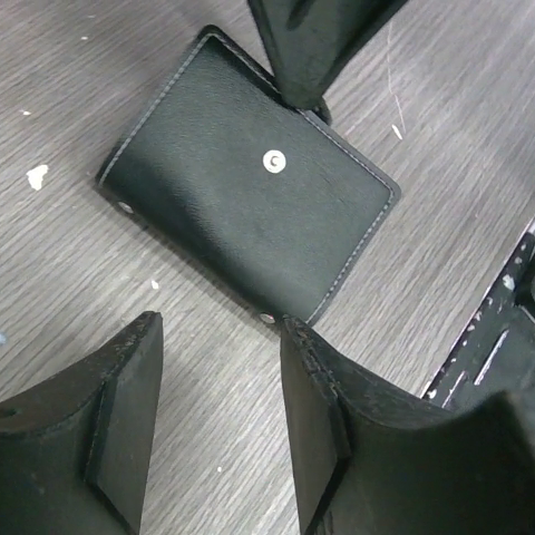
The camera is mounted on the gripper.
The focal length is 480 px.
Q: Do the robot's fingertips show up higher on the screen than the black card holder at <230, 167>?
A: No.
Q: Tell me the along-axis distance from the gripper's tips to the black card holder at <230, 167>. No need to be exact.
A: About 7 cm.
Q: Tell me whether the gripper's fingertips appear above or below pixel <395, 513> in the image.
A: Above.
